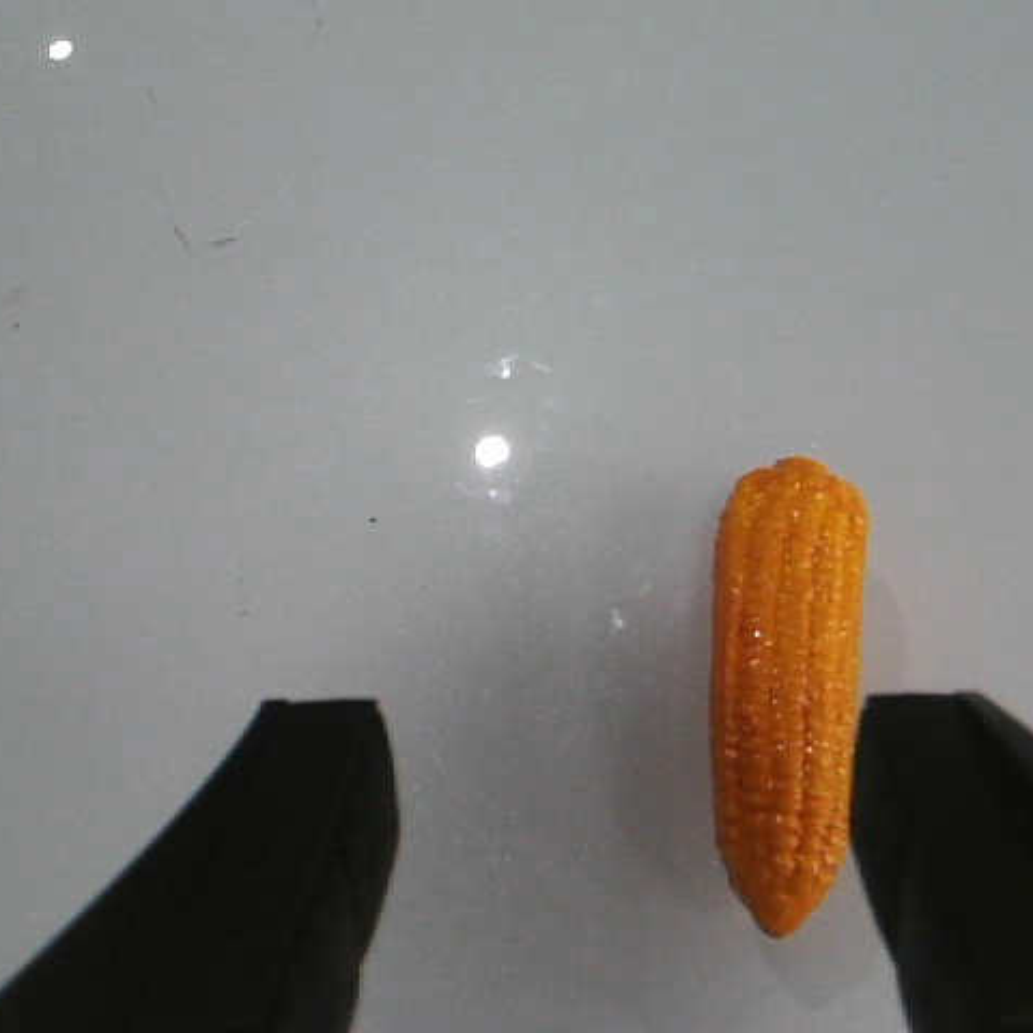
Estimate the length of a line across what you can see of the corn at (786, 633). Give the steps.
Actual size ~ 13.6 cm
Opposite edges: (769, 935), (796, 460)
Size in pixels = sqrt((796 - 769)**2 + (935 - 460)**2) = 476 px
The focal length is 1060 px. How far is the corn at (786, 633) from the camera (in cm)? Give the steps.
Distance = focal length * actual size / size in pixels = 1060 * 13.6 / 476 = 30.3 cm
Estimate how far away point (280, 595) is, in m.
0.376
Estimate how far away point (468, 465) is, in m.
0.391
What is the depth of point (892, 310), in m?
0.399
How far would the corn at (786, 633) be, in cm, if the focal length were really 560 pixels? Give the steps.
Distance = focal length * actual size / size in pixels = 560 * 13.6 / 476 = 16.0 cm
